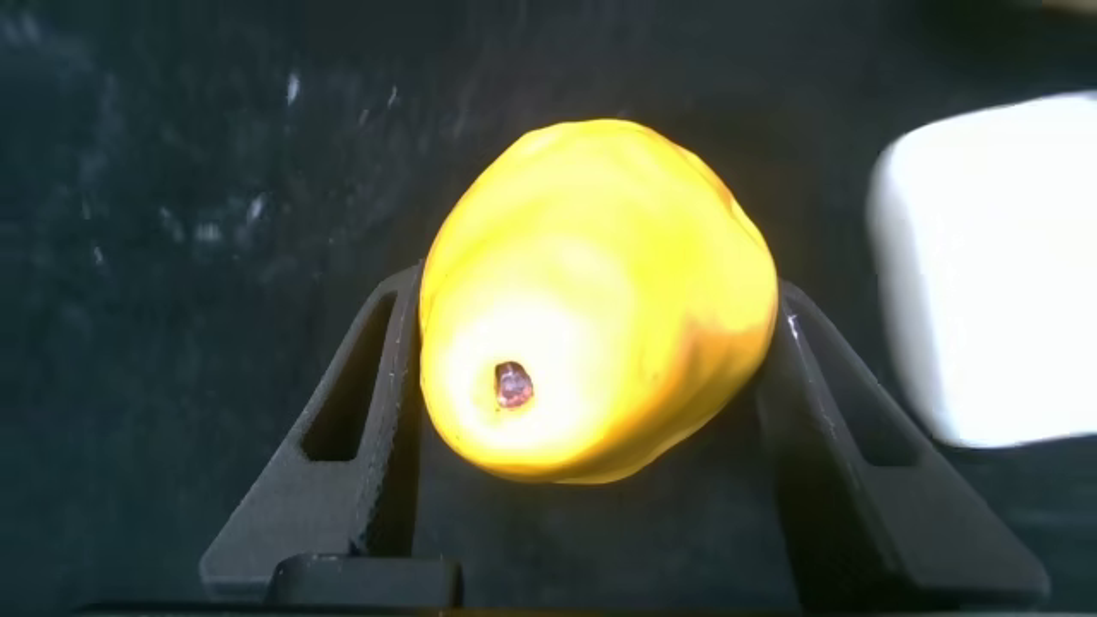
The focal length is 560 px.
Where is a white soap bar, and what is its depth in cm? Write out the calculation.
Pixel: (984, 179)
Endpoints: (982, 112), (982, 446)
Size in pixels = 446 − 112 = 334 px
True size ≈ 8.4 cm
Distance from the camera = focal length × true size / size in pixels = 560 × 8.4 / 334 = 14.1 cm
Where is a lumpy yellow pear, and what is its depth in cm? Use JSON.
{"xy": [600, 292], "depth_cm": 8.2}
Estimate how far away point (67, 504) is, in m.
0.17
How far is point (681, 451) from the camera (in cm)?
16.0
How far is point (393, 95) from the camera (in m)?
0.16
